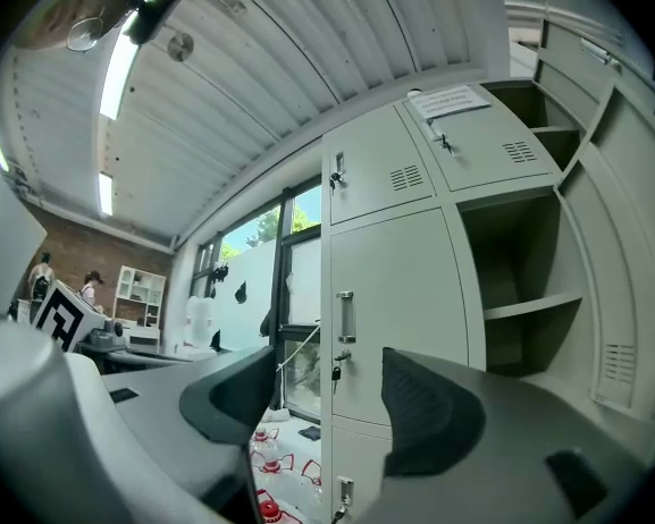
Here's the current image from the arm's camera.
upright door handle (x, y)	(346, 314)
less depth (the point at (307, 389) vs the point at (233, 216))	The point at (307, 389).
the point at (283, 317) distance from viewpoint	142 cm.
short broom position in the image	No short broom visible.
